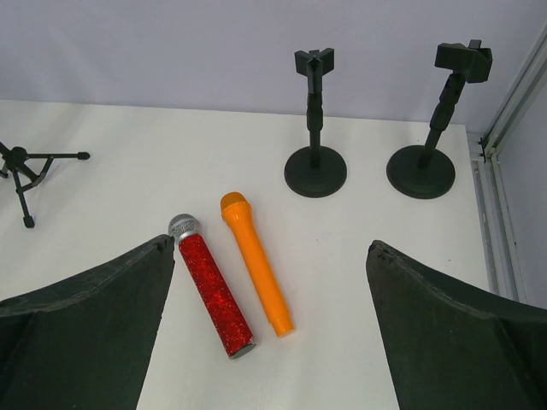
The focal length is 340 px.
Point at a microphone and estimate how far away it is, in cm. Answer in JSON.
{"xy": [234, 332], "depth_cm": 42.0}
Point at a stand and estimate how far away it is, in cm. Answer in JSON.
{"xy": [420, 171], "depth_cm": 55.2}
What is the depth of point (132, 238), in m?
0.556
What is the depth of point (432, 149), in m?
0.516
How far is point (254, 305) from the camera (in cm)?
47.1
